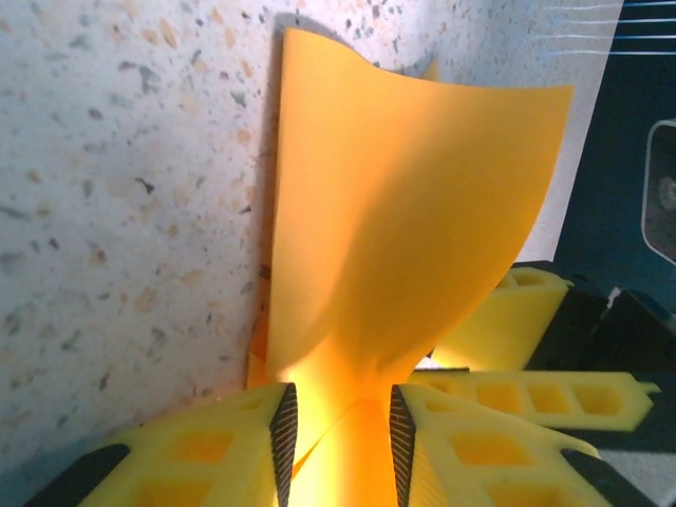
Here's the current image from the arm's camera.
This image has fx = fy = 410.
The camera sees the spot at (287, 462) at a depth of 82 mm.
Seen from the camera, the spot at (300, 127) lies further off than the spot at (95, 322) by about 21 mm.
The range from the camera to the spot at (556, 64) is 272 mm.
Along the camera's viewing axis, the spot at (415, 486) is 66 mm out.
